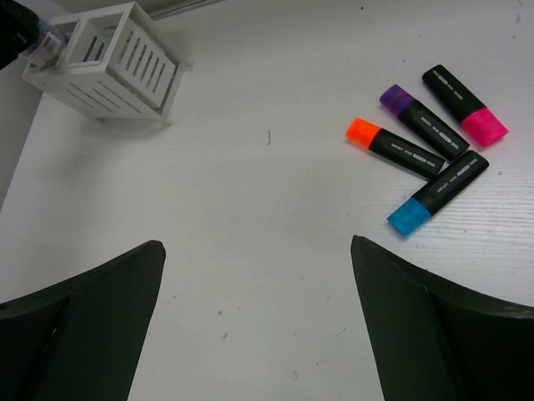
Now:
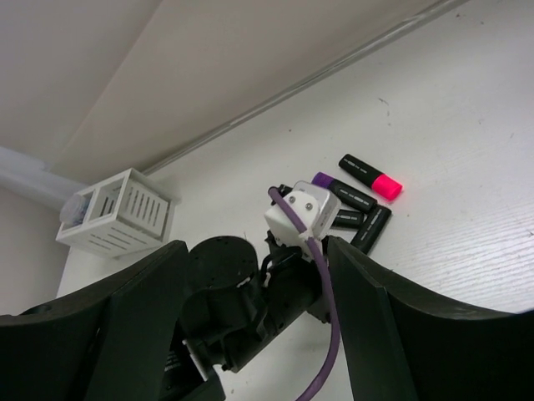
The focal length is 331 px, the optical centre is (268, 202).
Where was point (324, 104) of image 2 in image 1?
out of view
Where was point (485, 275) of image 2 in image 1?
out of view
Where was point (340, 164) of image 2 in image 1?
[424, 76]
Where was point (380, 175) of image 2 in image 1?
[480, 107]
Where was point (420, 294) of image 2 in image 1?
on the gripper
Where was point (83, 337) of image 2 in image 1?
on the gripper
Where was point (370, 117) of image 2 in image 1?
[489, 18]
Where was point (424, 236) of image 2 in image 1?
[514, 206]
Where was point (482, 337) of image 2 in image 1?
on the gripper
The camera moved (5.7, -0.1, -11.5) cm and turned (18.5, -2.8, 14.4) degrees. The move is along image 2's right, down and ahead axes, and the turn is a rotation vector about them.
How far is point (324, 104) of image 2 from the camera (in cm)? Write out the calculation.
In image 1: out of view, so can't triangulate
Estimated depth ≈ 58.4 cm
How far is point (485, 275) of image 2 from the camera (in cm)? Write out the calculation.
In image 1: out of view, so can't triangulate
Estimated depth ≈ 34.2 cm
